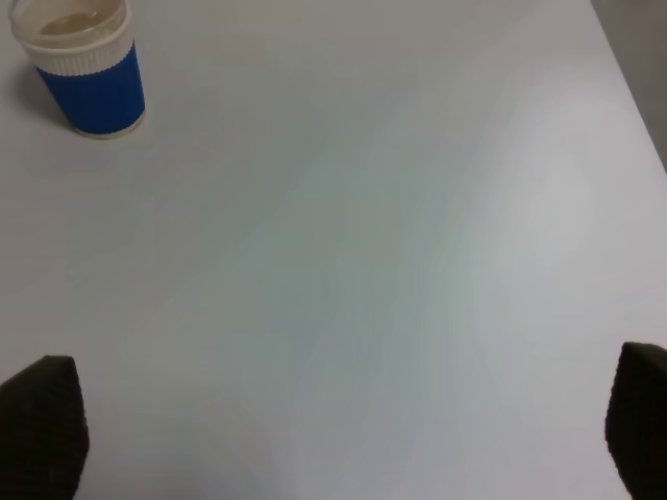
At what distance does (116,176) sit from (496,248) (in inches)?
10.95

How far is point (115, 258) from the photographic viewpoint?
0.418m

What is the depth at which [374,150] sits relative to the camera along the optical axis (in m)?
0.488

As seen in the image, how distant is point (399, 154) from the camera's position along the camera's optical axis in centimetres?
48.5

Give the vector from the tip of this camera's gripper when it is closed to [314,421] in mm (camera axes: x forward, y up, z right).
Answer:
(234, -63, -14)

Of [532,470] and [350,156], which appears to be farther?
[350,156]

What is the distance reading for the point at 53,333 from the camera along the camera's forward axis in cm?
38.4

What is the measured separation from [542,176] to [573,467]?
0.221m

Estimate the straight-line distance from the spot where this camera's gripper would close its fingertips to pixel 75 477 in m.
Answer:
0.052

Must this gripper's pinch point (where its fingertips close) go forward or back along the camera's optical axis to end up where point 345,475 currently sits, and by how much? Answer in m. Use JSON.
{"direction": "forward", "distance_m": 0.216}

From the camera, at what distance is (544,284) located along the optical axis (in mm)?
415

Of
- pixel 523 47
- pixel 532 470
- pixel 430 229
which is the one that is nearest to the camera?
pixel 532 470

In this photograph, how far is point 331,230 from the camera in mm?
437

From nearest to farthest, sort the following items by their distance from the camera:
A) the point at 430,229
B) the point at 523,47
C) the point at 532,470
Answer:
1. the point at 532,470
2. the point at 430,229
3. the point at 523,47

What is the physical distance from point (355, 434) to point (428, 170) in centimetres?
21.6

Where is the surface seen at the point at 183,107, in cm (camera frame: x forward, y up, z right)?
(51.1, 11.9, -11.9)

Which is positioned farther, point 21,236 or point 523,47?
point 523,47

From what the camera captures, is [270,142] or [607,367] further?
[270,142]

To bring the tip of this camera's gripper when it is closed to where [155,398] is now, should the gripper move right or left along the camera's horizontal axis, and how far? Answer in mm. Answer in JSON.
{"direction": "left", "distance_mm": 104}

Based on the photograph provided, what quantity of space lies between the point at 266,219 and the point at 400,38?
246 mm

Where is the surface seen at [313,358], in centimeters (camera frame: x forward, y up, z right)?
(37.7, -6.3, -1.1)

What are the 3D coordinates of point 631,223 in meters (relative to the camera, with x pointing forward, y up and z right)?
(0.449, 0.022, 0.212)

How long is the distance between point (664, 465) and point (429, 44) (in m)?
0.522

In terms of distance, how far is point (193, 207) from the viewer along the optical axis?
44.8cm

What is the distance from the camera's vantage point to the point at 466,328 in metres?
0.393

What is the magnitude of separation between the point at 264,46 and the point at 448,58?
16.5 cm

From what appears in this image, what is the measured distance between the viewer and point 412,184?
0.466m
